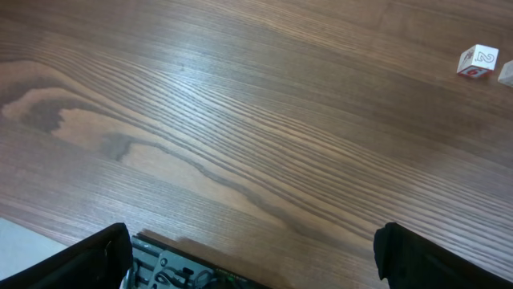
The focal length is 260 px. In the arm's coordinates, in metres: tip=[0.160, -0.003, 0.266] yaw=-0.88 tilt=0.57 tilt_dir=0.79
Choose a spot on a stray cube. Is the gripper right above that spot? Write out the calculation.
Stray cube: pixel (478, 59)
Spot straight below the gripper: (268, 191)
Gap right in the image ~ 0.280 m
Gap up in the image ~ 0.179 m
Image right, in the arm's axes = (cos(yaw), sin(yaw)) = (cos(-0.88), sin(-0.88)) = (0.637, -0.771)
Image up, in the arm's axes = (-sin(yaw), cos(yaw)) = (0.771, 0.637)
Move = gap right * image right + gap up * image up = 0.280 * (0.637, -0.771) + 0.179 * (0.771, 0.637) = (0.316, -0.102) m
New position = tip + move = (0.160, -0.003) + (0.316, -0.102) = (0.476, -0.105) m
Length of the move = sqrt(0.316**2 + (-0.102)**2) = 0.332 m
Lined up (within 0.02 m)? 0.332 >= 0.02, so no
